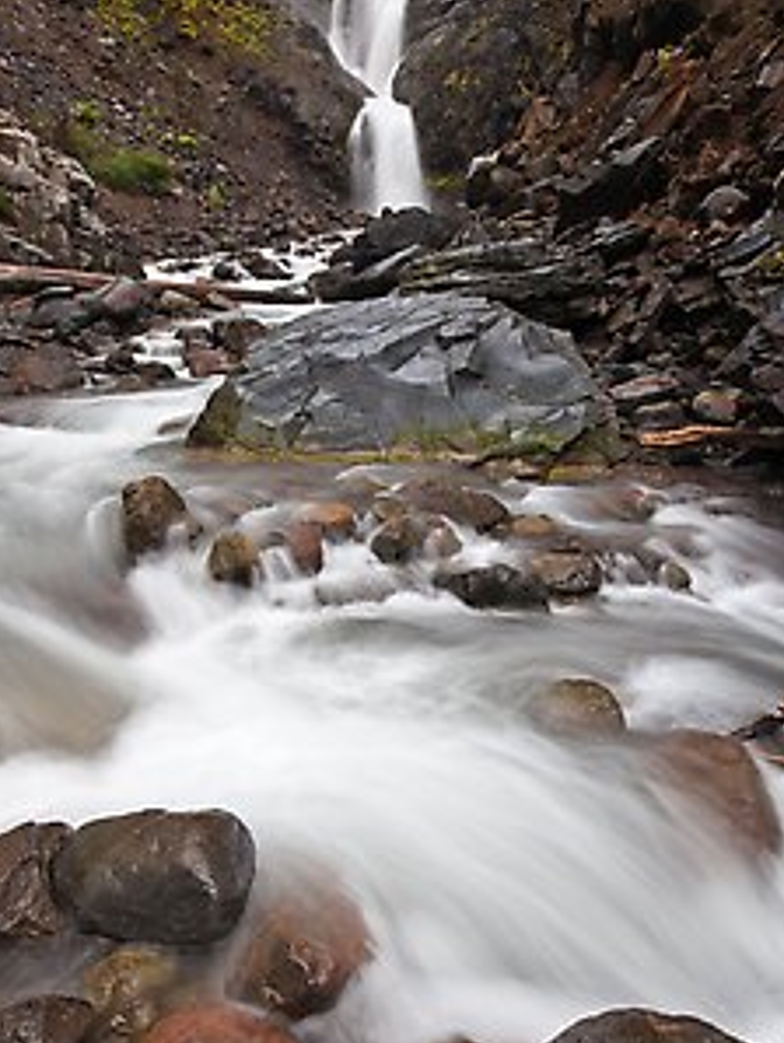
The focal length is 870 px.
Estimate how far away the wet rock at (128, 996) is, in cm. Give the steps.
Edges: (78, 982), (178, 981)
Actual size ≈ 26.9 cm
Size in the image = √((178 − 78)² + (982 − 981)²) = 100 px
Depth = focal length × actual size ÷ size in the image = 870 × 26.9 ÷ 100 = 234.0 cm
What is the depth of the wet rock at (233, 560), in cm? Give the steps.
Edges: (233, 529), (233, 587)
Actual size ≈ 32.2 cm
Size in the image = 587 − 529 = 58 px
Depth = focal length × actual size ÷ size in the image = 870 × 32.2 ÷ 58 = 483.0 cm
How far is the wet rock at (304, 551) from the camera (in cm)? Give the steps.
Edges: (304, 519), (304, 576)
Actual size ≈ 33.1 cm
Size in the image = 576 − 519 = 57 px
Depth = focal length × actual size ÷ size in the image = 870 × 33.1 ÷ 57 = 505.2 cm
